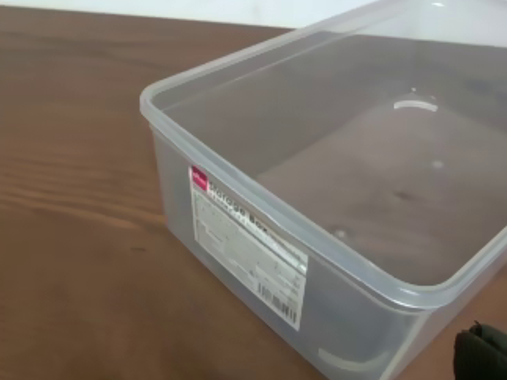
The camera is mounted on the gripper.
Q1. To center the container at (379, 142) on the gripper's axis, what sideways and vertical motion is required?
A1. right 140 millimetres, down 91 millimetres

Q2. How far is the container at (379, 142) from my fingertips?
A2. approx. 360 millimetres

